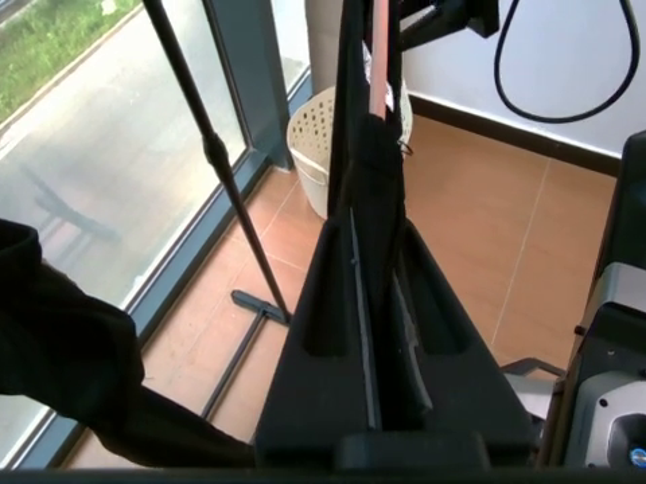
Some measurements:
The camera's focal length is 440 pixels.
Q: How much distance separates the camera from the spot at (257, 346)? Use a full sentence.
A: The z-distance from the camera to the spot at (257, 346) is 1.43 meters.
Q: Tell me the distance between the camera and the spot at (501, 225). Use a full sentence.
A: Seen from the camera, the spot at (501, 225) lies at a depth of 1.66 meters.
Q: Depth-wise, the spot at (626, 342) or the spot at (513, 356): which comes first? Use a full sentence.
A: Out of the spot at (626, 342) and the spot at (513, 356), closest to the camera is the spot at (626, 342).
